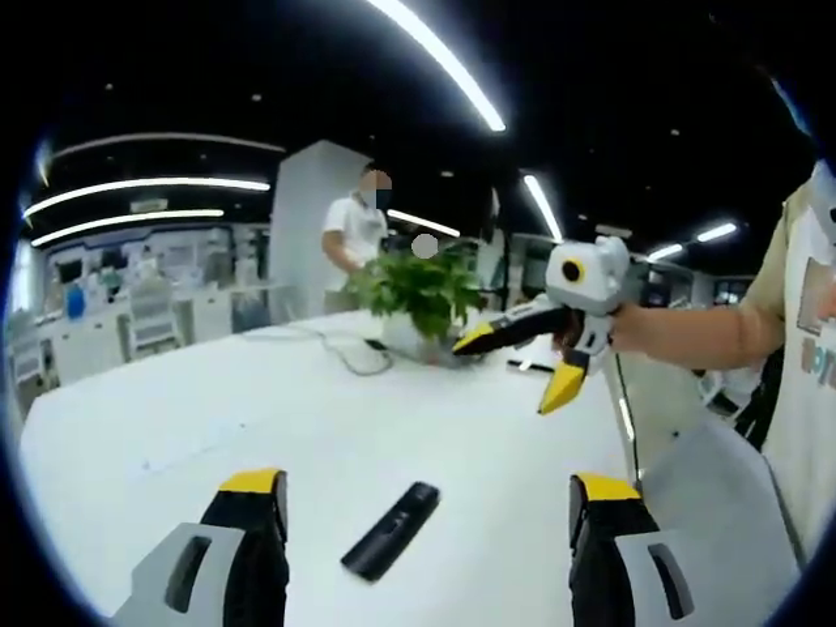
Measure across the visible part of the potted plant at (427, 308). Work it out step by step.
Actual size ≈ 31.1 cm
Endpoints: (370, 310), (480, 307)
Apparent size = √((480 - 370)² + (310 - 307)²) = 110 px
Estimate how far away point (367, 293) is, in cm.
71.4
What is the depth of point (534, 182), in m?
3.43
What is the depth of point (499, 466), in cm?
36.6
